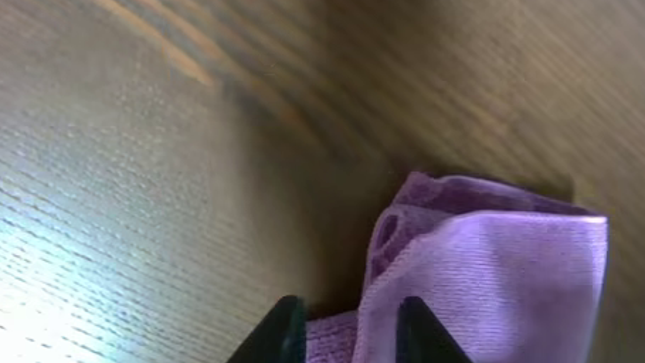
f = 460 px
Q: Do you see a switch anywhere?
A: no
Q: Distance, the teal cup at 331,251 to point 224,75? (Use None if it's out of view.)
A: None
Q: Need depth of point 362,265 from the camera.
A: It's roughly 23.7 cm from the lens.
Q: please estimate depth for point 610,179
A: Looks like 29.0 cm.
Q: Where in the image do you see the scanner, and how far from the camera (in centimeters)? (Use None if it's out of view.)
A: None
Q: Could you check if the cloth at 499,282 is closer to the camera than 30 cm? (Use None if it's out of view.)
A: yes
